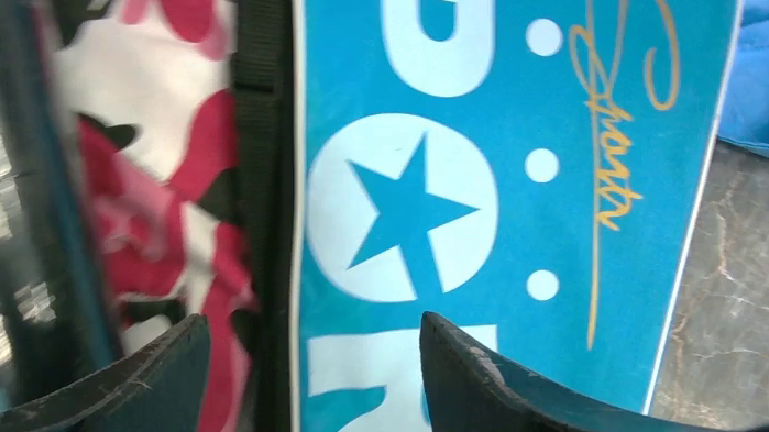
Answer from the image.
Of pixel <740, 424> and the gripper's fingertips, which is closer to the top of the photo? the gripper's fingertips
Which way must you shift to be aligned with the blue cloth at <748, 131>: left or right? right
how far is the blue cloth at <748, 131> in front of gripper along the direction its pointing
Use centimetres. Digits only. 14.6
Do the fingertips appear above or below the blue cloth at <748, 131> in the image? below
